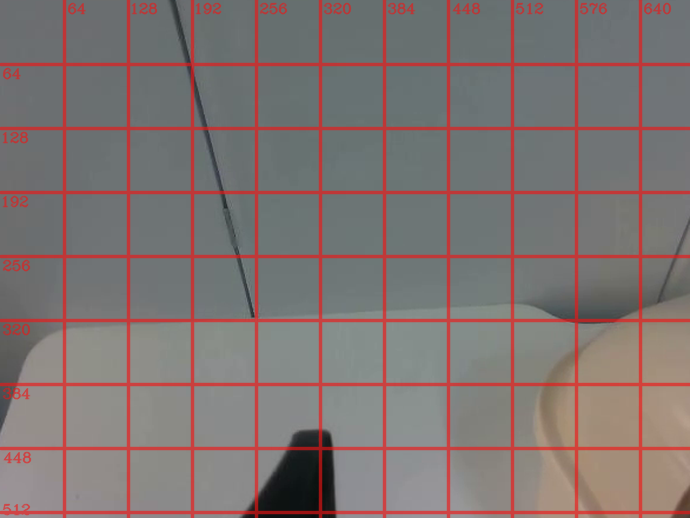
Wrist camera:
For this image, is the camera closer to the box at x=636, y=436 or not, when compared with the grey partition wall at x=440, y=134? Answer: yep
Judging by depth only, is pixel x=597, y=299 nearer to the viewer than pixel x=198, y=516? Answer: nope
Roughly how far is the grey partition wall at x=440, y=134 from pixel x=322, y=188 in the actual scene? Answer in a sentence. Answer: I'd say 4.2 inches.
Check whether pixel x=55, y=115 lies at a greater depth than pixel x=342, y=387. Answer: nope
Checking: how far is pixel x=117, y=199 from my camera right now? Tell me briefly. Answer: Around 23.5 inches.
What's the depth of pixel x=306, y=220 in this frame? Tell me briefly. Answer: Maybe 24.4 inches.
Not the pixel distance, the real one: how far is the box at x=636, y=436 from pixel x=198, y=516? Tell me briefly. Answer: 13.5 inches or so.
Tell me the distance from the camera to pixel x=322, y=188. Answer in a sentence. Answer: I'd estimate 23.4 inches.
